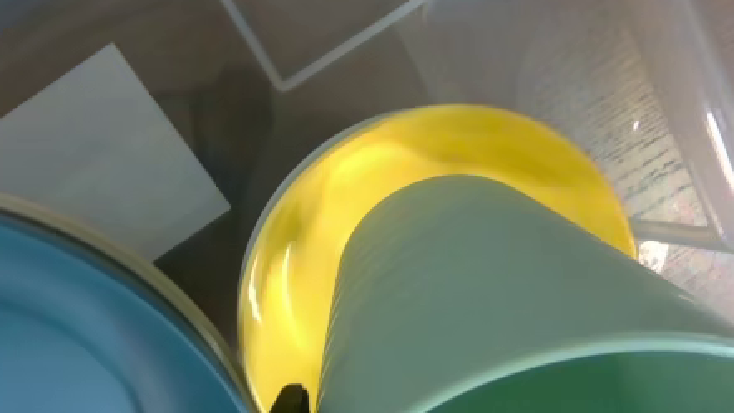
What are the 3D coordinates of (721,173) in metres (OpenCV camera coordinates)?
(0.161, -0.015, 0.258)

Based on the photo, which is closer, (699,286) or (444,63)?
(444,63)

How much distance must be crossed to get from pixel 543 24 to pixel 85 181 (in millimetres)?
190

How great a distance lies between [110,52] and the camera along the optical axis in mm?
188

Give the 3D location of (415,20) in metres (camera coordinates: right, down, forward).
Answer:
(0.018, -0.072, 0.213)

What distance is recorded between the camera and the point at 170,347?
15.5cm

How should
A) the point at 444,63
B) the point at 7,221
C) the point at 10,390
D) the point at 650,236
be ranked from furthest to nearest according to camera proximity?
the point at 650,236 > the point at 444,63 > the point at 10,390 > the point at 7,221

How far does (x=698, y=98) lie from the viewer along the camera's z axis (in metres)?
0.249

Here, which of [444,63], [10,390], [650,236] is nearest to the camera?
[10,390]

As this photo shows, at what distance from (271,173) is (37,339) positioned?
0.100 metres

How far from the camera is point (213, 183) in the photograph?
8.03 inches

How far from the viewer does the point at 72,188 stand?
7.53 inches

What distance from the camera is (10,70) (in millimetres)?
181

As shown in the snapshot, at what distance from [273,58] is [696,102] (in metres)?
0.186

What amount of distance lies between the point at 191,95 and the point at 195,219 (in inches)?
1.85

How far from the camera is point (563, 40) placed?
229 mm

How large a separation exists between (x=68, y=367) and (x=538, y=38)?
21.7cm

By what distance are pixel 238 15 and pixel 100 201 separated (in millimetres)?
86

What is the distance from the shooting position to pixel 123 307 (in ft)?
0.501

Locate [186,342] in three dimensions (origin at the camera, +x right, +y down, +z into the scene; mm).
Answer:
(-48, 36, 139)

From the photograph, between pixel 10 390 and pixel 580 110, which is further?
pixel 580 110

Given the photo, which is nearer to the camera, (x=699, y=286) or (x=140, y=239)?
(x=140, y=239)

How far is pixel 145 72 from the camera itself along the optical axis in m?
0.192
